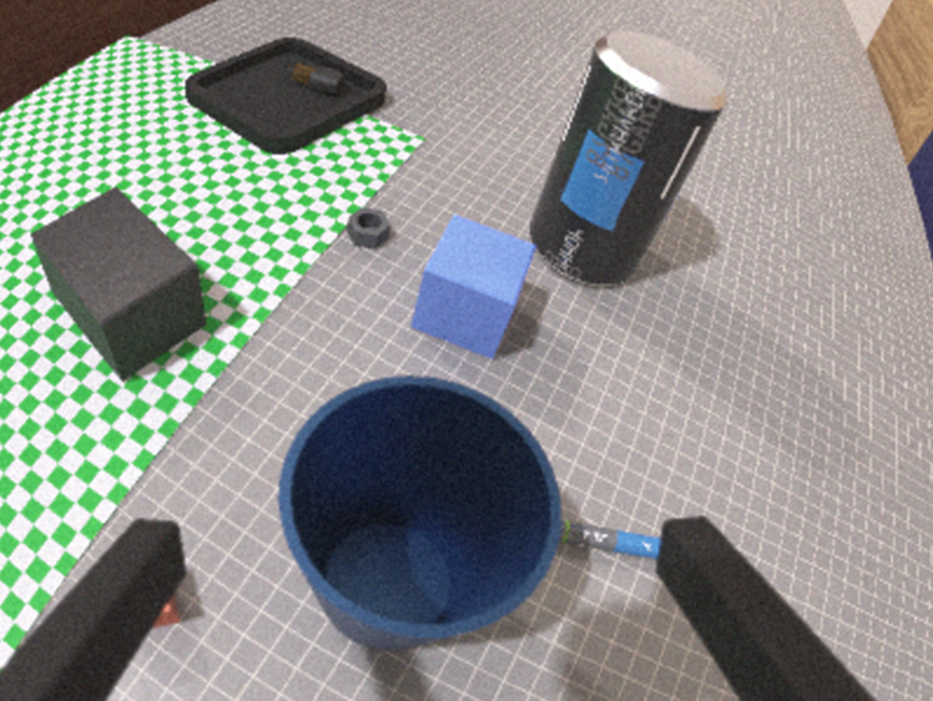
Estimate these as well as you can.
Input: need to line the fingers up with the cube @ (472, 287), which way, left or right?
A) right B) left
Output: A
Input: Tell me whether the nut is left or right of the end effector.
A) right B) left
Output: B
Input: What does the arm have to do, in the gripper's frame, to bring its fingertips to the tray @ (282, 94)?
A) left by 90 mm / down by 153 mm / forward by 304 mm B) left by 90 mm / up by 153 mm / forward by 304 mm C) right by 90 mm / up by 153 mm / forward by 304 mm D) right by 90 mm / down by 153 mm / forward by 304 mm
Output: B
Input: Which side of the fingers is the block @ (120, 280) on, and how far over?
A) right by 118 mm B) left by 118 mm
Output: B
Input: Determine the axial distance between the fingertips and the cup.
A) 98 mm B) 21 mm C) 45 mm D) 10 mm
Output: A
